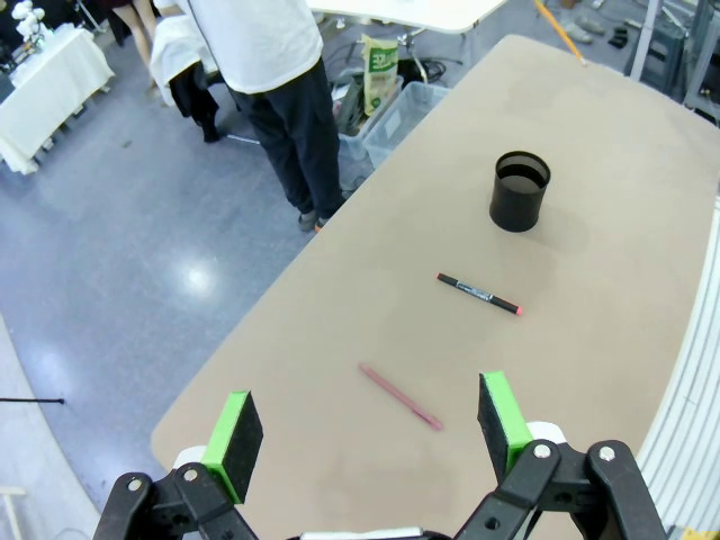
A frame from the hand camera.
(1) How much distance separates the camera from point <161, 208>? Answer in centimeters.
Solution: 212.0 centimeters.
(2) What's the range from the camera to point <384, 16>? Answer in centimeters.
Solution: 100.3 centimeters.
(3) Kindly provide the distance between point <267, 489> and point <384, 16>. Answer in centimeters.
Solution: 116.8 centimeters.
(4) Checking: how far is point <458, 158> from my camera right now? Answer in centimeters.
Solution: 70.2 centimeters.
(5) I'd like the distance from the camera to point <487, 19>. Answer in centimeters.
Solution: 252.5 centimeters.
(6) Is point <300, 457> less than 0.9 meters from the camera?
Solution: Yep.
